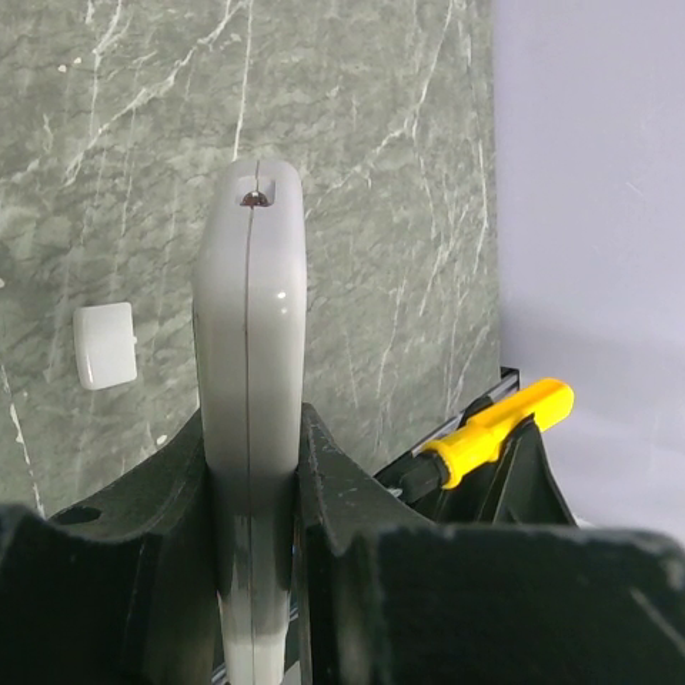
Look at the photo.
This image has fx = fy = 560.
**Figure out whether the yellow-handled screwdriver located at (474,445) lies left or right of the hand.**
Should be right.

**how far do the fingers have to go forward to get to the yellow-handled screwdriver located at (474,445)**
Close to 0.9 inches.

